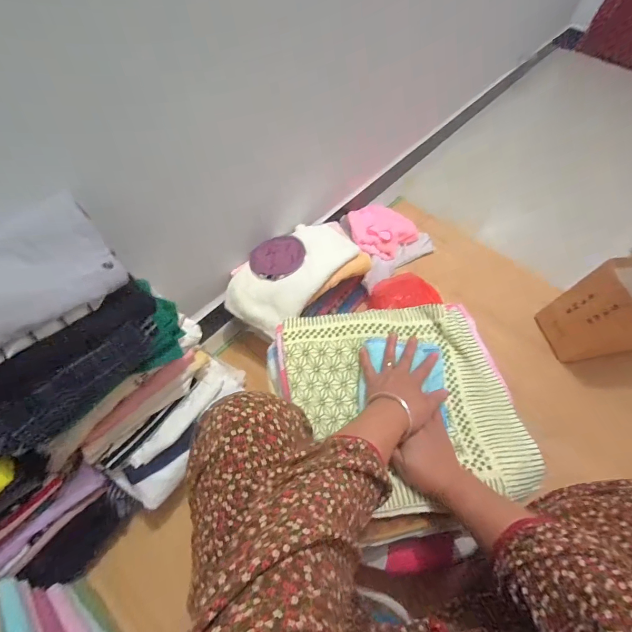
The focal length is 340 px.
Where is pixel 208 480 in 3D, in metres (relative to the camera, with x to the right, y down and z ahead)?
(-0.107, 0.163, 0.335)

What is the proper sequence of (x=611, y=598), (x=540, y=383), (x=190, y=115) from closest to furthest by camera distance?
1. (x=611, y=598)
2. (x=190, y=115)
3. (x=540, y=383)

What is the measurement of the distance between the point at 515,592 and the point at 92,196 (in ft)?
2.945

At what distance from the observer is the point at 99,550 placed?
2.135 ft

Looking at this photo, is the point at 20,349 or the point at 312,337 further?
the point at 312,337

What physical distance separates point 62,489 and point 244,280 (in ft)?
1.659

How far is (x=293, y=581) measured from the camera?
0.754 feet

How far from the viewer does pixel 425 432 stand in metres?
0.477

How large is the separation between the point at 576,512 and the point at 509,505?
0.257 ft

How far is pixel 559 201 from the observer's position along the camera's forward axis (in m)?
1.241

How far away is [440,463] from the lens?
0.440 m

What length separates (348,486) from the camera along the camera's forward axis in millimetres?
314

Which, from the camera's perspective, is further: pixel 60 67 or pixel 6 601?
pixel 60 67

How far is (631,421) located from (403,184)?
1.070m

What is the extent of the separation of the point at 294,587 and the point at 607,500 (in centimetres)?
37.5

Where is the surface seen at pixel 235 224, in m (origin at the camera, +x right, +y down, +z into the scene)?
(-0.208, -0.238, 0.872)

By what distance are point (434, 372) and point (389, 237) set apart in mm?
609

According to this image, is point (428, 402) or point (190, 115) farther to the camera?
point (190, 115)

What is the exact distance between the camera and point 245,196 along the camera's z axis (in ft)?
2.833

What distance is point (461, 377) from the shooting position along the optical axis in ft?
1.810

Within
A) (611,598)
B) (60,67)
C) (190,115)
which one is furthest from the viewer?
(190,115)

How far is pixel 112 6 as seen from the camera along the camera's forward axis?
626mm

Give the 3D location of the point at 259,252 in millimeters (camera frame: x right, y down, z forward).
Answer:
(-138, -156, 820)
